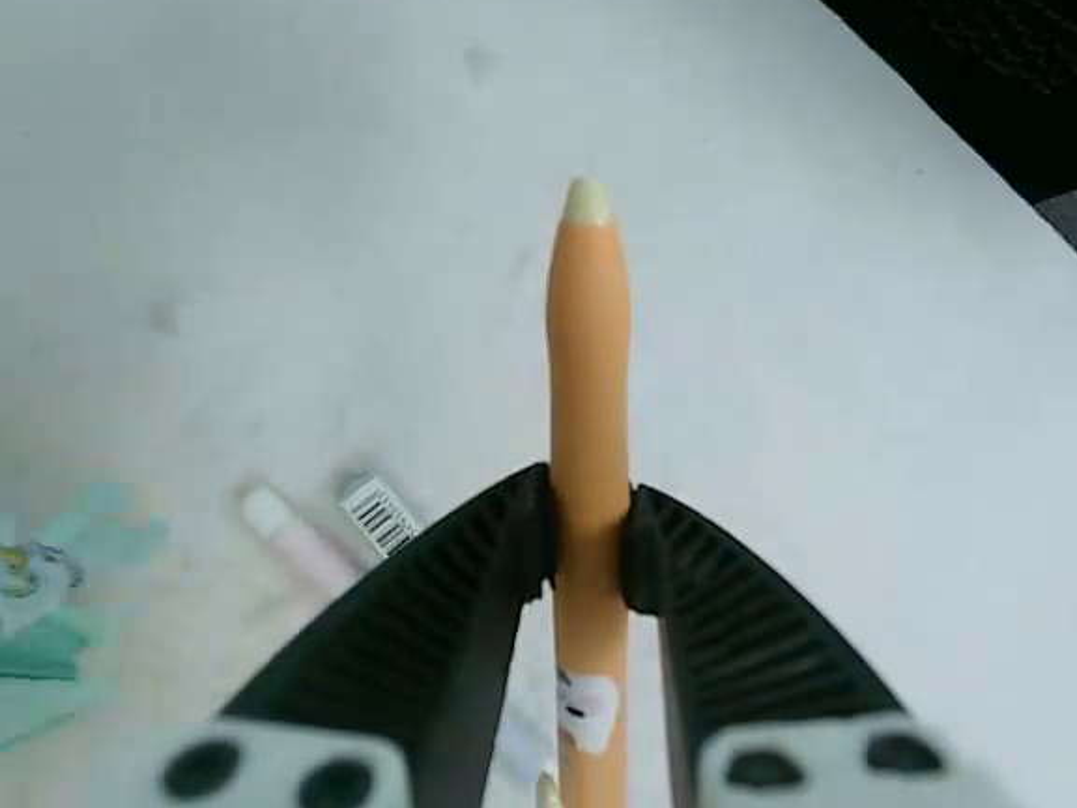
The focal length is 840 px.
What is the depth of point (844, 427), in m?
0.325
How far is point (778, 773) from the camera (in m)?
0.077
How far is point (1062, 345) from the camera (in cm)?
35.7
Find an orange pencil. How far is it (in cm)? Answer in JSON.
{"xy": [588, 317], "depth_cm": 12.2}
